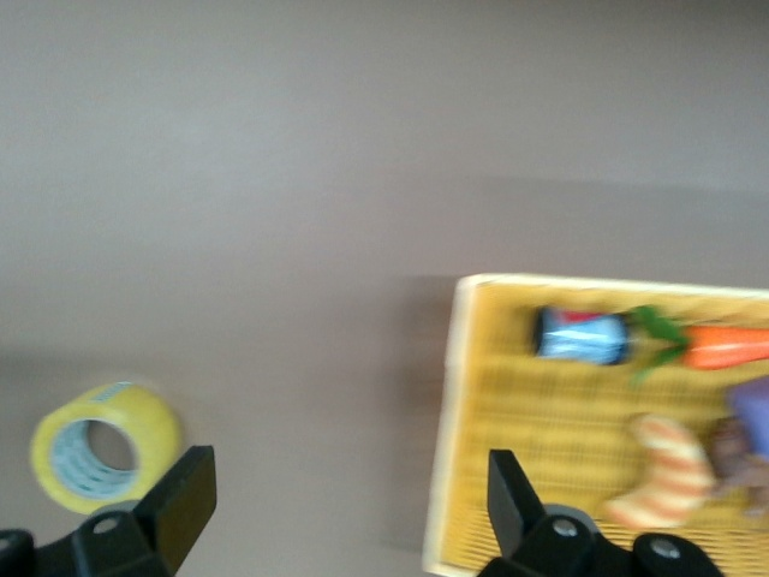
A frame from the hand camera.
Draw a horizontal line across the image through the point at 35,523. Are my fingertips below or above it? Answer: The fingertips appear above the point at 35,523 in the image.
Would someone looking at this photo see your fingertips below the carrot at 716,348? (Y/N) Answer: Y.
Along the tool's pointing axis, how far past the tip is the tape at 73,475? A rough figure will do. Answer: Something like 25 cm.
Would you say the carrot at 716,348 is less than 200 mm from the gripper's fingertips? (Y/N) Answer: N
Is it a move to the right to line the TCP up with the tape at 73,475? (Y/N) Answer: N
